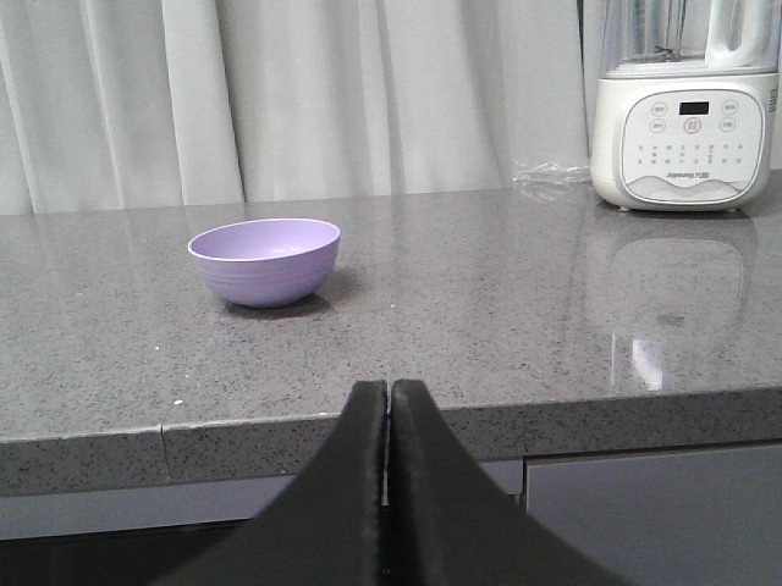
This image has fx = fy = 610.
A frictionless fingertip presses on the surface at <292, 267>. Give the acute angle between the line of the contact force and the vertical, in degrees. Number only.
76

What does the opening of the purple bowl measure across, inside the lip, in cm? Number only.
13

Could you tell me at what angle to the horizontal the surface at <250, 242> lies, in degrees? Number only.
66

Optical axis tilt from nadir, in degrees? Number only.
69

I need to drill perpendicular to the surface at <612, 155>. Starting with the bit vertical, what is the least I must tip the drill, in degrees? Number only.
88

